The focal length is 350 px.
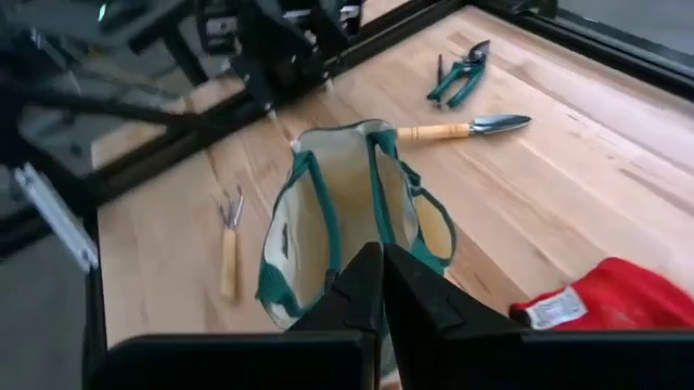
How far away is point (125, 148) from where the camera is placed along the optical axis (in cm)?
61.0

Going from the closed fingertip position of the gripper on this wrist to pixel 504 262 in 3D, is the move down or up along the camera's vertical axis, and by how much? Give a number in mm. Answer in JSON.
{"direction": "down", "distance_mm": 49}

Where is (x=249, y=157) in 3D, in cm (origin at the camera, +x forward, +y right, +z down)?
(53.3, -16.0, -5.9)

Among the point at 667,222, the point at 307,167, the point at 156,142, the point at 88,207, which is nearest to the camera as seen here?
the point at 307,167

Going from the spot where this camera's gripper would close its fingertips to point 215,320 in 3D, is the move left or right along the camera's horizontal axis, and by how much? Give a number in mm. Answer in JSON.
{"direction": "left", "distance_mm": 166}

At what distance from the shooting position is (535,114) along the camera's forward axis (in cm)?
45.8

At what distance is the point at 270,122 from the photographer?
57.0cm

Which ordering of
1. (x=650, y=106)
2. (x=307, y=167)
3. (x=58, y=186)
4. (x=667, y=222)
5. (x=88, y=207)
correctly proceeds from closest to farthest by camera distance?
(x=307, y=167) → (x=667, y=222) → (x=650, y=106) → (x=58, y=186) → (x=88, y=207)

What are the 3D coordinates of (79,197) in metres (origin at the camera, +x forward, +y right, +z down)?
(0.518, -0.411, 0.002)

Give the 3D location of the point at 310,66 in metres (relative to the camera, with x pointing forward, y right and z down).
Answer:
(0.581, -0.074, -0.215)

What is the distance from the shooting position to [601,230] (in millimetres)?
350

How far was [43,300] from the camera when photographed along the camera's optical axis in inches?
18.51

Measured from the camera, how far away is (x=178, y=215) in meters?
0.49

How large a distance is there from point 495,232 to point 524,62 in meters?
0.30

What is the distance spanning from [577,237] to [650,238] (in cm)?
6.2

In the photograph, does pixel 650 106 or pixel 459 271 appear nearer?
pixel 459 271

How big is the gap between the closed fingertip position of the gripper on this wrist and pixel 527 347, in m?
0.07

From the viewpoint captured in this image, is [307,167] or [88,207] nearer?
[307,167]

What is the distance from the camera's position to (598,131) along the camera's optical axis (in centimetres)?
42.0

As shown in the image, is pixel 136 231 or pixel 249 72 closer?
pixel 136 231

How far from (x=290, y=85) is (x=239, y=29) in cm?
23.2

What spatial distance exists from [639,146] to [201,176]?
1.885ft

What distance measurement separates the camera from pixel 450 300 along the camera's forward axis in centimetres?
6.8

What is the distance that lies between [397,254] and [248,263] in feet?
1.18

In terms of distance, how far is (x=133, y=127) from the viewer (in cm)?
64.5

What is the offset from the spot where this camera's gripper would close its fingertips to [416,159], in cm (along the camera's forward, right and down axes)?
(34.9, 7.0, -6.6)
